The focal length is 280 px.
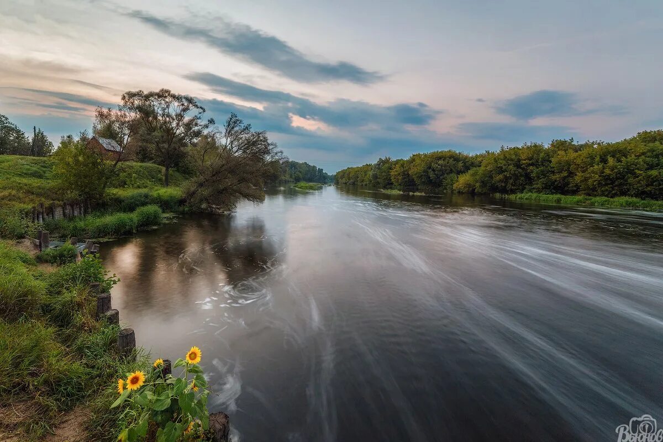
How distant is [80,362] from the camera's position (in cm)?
466

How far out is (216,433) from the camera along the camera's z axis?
3186 millimetres

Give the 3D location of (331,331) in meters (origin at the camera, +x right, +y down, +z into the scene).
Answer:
(0.01, 2.98, 7.63)

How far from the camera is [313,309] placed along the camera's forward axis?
8.92 m

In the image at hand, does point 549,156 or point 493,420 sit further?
point 549,156

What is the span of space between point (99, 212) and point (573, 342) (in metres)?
24.1

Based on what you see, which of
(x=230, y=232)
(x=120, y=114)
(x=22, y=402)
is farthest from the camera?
(x=120, y=114)

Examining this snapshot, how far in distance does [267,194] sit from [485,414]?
188ft

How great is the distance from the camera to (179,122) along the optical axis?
36312 millimetres

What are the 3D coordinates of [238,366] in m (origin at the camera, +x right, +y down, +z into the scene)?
(-2.02, 3.15, 6.14)

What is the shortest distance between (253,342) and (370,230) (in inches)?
654

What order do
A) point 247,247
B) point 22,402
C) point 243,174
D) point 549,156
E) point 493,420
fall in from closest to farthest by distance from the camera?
point 22,402 → point 493,420 → point 247,247 → point 243,174 → point 549,156

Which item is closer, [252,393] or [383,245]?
[252,393]

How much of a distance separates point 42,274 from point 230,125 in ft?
82.3

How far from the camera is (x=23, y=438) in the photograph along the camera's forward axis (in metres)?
3.08

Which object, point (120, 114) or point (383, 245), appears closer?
point (383, 245)

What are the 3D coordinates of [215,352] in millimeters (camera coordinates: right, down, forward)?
(-2705, 3065, 6594)

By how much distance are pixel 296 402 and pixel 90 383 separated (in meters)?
3.25

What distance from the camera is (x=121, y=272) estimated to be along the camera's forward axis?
37.0 feet

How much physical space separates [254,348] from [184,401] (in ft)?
13.6

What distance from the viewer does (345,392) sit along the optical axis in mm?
5484

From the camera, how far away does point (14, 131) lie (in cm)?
4881

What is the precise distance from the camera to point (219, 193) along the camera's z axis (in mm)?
27797
